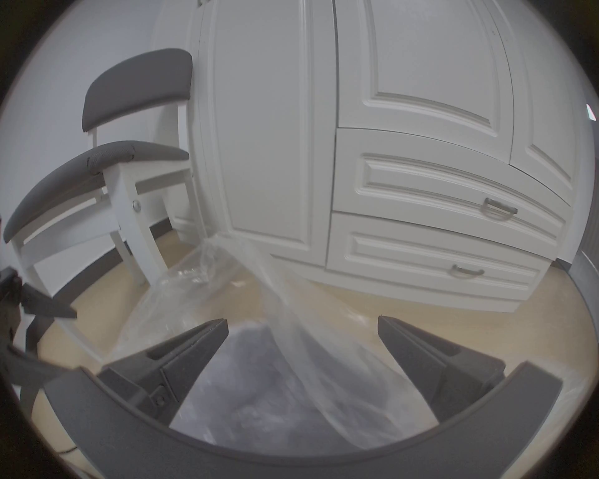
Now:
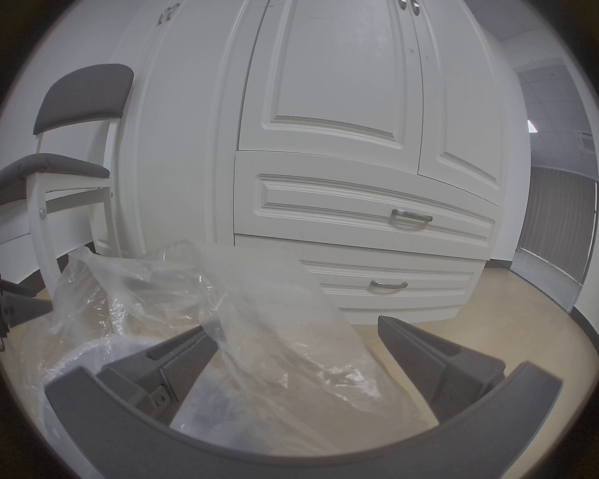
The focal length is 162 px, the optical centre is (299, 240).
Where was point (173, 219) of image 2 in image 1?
[264, 195]
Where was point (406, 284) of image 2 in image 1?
[482, 272]
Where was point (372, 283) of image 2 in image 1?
[453, 266]
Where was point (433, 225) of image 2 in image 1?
[516, 218]
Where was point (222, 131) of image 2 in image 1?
[317, 107]
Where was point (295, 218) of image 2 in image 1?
[395, 198]
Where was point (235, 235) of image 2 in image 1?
[332, 212]
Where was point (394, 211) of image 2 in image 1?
[486, 200]
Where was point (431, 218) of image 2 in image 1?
[517, 210]
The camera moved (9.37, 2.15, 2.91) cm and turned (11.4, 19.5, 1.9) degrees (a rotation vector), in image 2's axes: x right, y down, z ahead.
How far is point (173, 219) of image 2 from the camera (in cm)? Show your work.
In image 1: (264, 195)
Lens distortion: too large to triangulate
Estimated depth: about 35.7 cm
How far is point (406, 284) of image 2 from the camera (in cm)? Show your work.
In image 1: (482, 272)
Lens distortion: too large to triangulate
Estimated depth: about 37.5 cm
